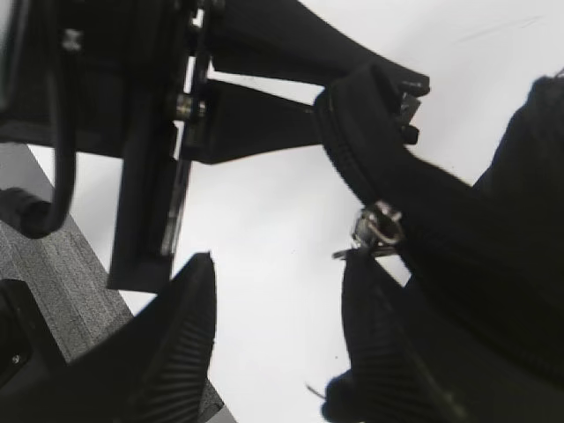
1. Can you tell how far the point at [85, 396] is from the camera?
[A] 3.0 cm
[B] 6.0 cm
B
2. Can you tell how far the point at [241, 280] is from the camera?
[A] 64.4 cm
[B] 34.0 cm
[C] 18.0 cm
B
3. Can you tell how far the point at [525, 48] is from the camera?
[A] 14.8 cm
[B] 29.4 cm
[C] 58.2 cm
B
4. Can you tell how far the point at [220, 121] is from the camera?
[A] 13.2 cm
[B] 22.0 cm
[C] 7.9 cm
A
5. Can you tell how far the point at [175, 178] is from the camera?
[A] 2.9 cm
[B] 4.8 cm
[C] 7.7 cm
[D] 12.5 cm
D
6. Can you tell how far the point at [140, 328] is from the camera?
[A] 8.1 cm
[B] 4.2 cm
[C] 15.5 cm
A
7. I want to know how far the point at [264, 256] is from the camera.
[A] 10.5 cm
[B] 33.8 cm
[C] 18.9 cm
B
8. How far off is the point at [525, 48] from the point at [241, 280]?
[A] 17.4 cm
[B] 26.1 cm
B
